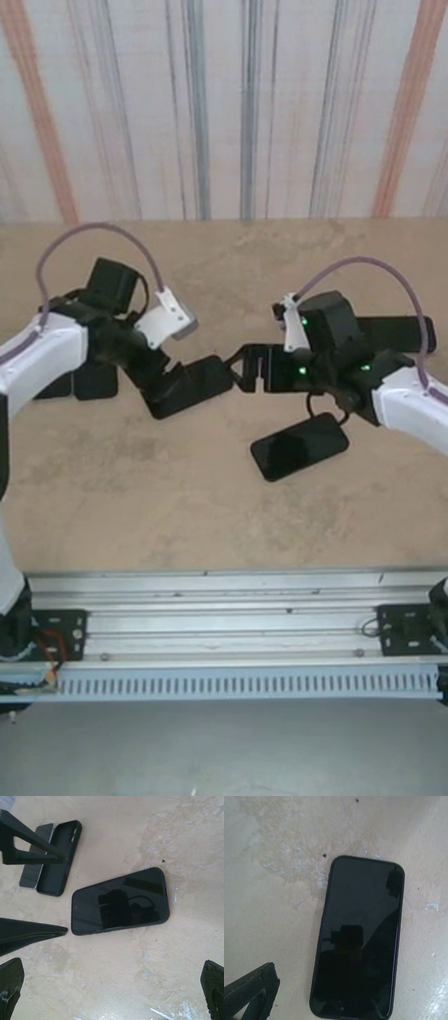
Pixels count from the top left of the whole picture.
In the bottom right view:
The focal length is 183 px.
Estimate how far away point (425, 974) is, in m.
0.177
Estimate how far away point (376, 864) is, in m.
0.183
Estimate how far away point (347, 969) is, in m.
0.167
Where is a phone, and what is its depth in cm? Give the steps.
Position in the image: (359, 936)
Opposite edges: (319, 935), (398, 943)
Apparent size = √((398 − 319)² + (943 − 935)²) = 79 px
Physical size ≈ 7.5 cm
Depth = focal length × physical size ÷ apparent size = 183 × 7.5 ÷ 79 = 17.4 cm
